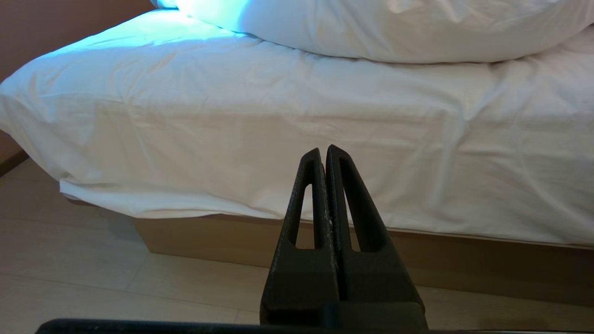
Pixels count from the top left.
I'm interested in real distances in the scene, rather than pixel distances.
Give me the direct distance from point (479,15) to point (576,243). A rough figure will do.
approximately 41 cm
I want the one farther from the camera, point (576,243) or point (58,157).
point (58,157)
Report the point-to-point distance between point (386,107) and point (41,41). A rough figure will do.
approximately 173 cm
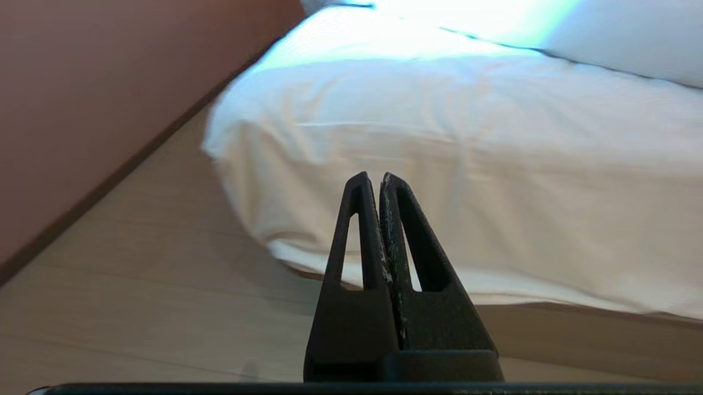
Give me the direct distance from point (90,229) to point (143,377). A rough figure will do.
approximately 57 cm
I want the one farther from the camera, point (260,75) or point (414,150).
point (260,75)
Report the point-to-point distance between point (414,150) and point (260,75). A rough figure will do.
approximately 27 cm
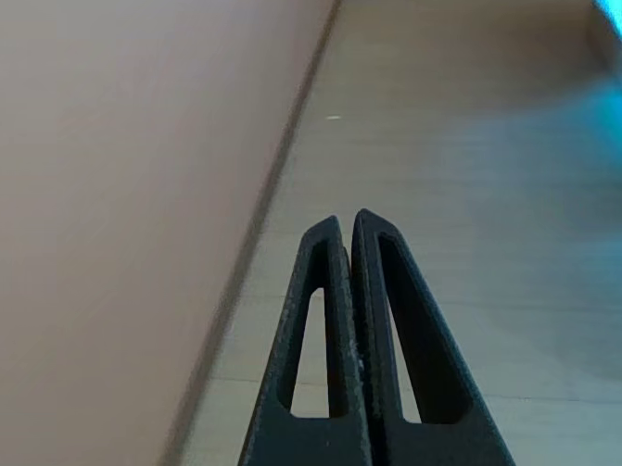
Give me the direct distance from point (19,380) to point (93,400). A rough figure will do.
approximately 14 cm
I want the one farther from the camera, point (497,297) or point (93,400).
point (497,297)
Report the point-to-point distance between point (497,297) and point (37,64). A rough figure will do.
approximately 83 cm
